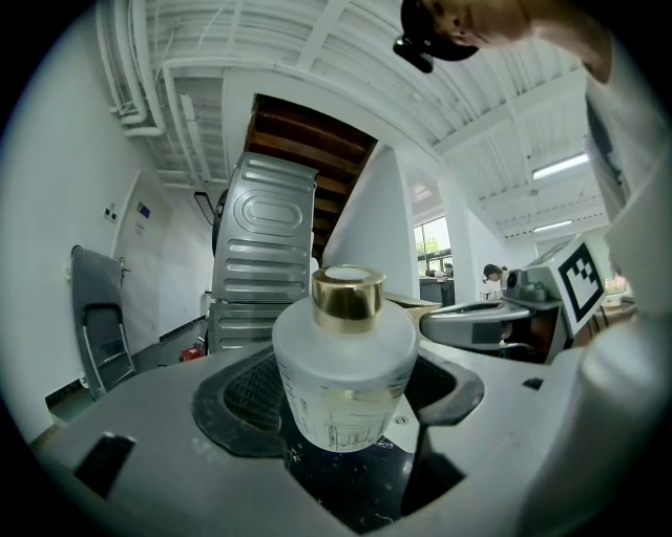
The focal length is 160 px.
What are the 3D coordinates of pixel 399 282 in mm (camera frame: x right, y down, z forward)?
(504, 134, 1259)

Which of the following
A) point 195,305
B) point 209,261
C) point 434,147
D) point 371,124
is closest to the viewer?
point 371,124

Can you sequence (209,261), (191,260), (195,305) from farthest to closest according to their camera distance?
1. (209,261)
2. (195,305)
3. (191,260)

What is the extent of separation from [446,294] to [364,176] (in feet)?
5.67

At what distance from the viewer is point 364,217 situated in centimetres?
170.3

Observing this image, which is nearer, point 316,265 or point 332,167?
point 316,265

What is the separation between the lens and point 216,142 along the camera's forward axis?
4.259ft

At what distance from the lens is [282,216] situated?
0.78 m

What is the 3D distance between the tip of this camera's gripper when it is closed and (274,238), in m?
0.74

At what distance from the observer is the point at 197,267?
3015 mm

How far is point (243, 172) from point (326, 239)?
1.60 meters

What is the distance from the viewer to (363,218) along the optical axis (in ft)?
5.65

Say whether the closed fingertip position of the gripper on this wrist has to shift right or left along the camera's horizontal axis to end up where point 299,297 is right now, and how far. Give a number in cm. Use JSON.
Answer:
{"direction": "left", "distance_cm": 20.4}

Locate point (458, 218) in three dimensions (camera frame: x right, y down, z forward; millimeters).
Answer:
(1362, -548, 1513)

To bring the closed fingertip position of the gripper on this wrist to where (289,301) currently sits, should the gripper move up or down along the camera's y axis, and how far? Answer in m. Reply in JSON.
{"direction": "down", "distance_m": 0.119}

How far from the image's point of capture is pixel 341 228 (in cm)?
212.5

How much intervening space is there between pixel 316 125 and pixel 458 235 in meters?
1.86

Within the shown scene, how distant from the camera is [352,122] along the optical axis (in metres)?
1.08

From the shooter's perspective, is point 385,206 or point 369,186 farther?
point 369,186

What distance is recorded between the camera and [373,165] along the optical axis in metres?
1.62

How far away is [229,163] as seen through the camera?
139.9cm

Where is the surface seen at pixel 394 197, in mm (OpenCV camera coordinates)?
(511, -636, 1347)

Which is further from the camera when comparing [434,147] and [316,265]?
[434,147]

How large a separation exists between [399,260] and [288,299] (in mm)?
945

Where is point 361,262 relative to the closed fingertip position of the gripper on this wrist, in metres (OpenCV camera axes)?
(0.243, -0.096, 1.596)

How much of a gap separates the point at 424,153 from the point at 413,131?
262 mm

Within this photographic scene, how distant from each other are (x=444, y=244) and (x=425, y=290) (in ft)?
19.13
